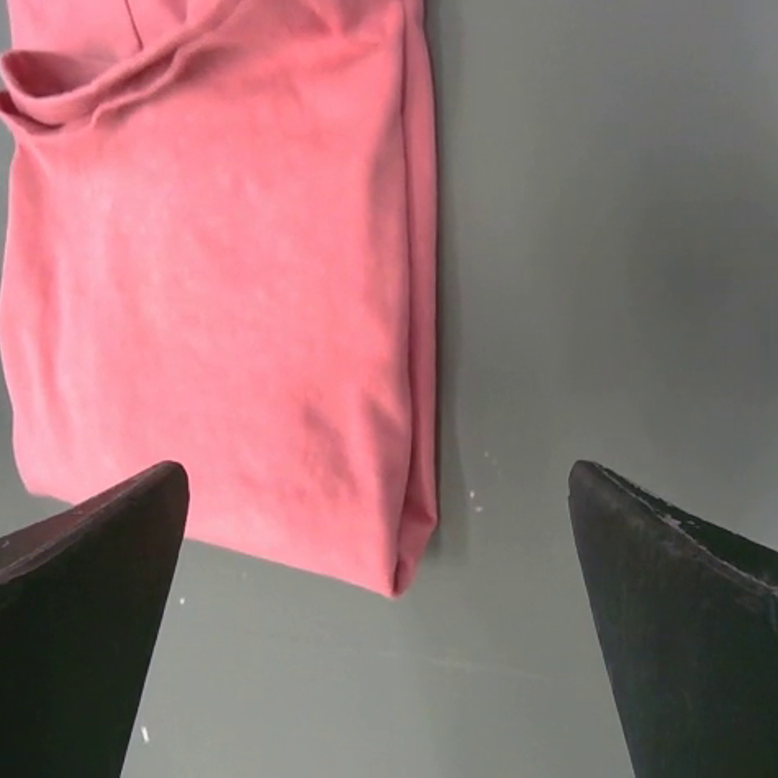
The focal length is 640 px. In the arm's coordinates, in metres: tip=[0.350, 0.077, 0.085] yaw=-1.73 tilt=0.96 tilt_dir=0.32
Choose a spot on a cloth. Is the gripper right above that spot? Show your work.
Cloth: at (220, 285)
Going straight down, the gripper lands at: (497, 443)
Error right in the picture: about -0.097 m
Error up in the picture: about 0.052 m
Picture right, in the arm's axes = (cos(yaw), sin(yaw)) = (cos(-1.73), sin(-1.73)) = (-0.159, -0.987)
Picture up, in the arm's axes = (-sin(yaw), cos(yaw)) = (0.987, -0.159)
Move = error right * picture right + error up * picture up = -0.097 * (-0.159, -0.987) + 0.052 * (0.987, -0.159) = (0.067, 0.087) m
Target = tip + move = (0.350, 0.077) + (0.067, 0.087) = (0.417, 0.164) m
Length of the move = sqrt(0.067^2 + 0.087^2) = 0.110 m
Lined up (within 0.02 m)? 0.110 >= 0.02, so no
